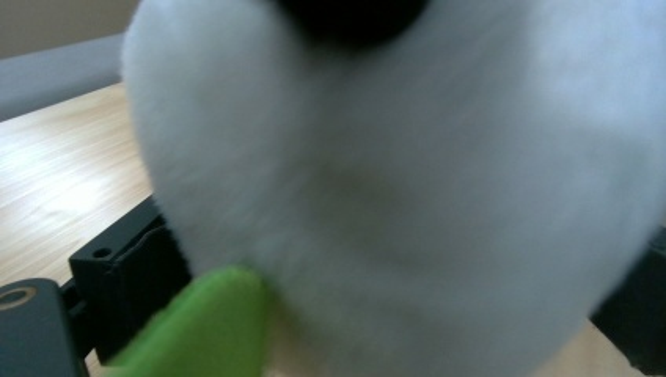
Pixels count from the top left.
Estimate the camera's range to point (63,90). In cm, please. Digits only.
134.8
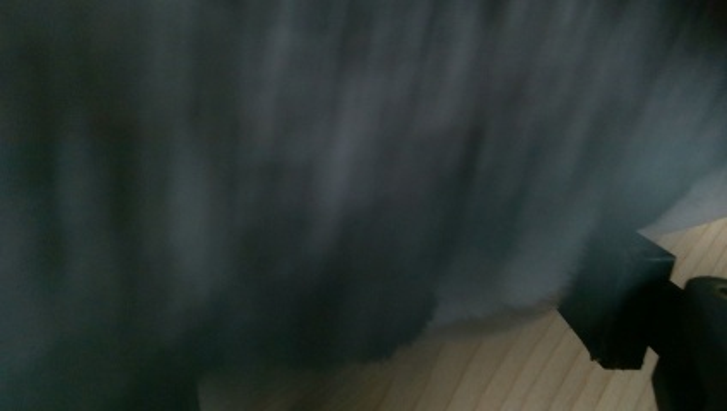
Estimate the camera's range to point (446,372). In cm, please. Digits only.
13.1
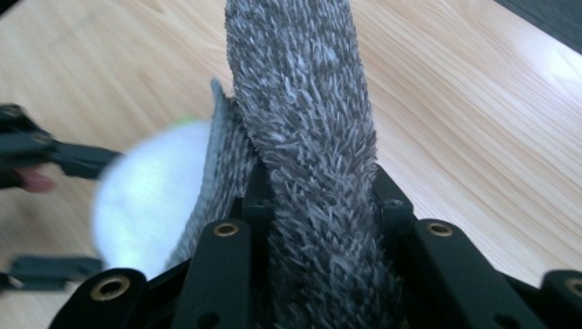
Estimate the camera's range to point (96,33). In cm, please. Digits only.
28.0
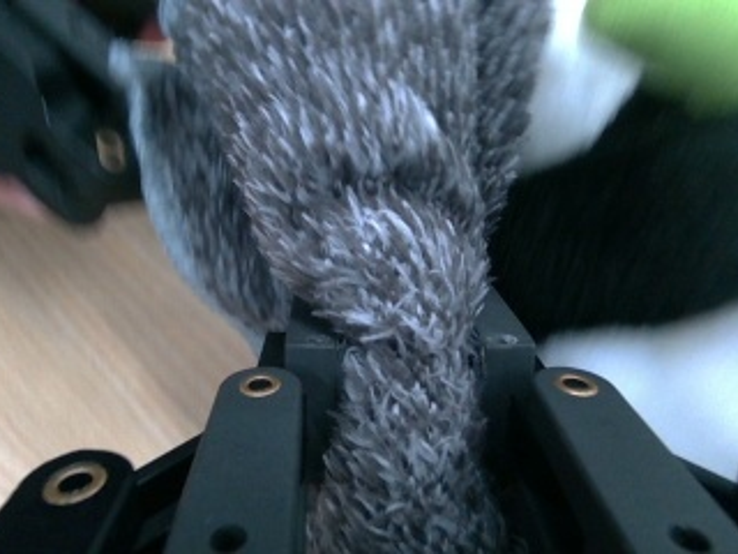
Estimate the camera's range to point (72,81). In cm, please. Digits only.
9.2
